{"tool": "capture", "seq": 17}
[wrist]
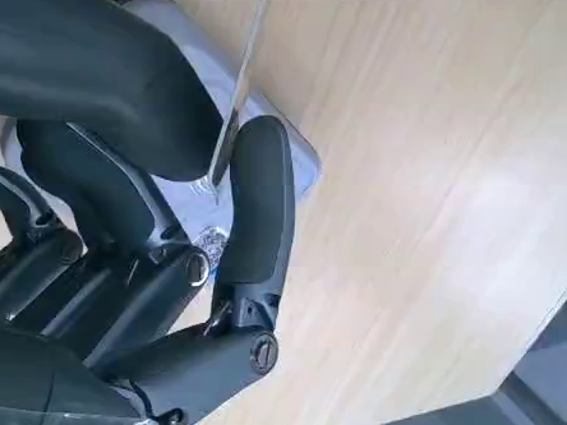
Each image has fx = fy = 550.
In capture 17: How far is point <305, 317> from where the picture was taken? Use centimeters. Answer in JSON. {"value_cm": 36.4}
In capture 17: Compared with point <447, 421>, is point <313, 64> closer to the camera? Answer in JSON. {"value": true}
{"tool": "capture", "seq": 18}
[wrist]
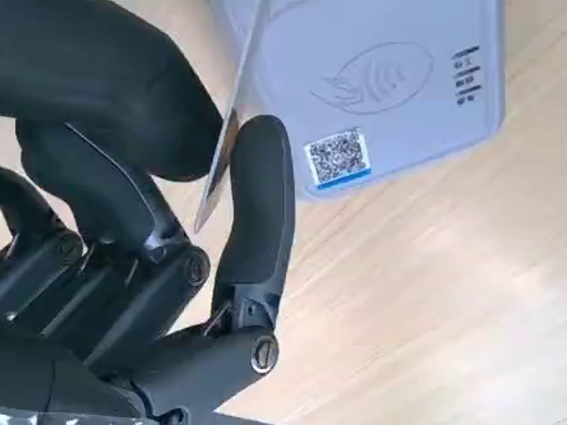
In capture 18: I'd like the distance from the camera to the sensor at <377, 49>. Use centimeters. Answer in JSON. {"value_cm": 18.2}
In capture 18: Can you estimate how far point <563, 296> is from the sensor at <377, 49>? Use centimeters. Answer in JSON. {"value_cm": 26.9}
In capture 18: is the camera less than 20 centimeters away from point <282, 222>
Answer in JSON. {"value": true}
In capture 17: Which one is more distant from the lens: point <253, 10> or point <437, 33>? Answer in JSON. {"value": "point <437, 33>"}
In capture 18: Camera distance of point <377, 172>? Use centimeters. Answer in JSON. {"value_cm": 22.0}
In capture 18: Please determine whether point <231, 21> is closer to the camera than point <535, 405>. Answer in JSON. {"value": true}
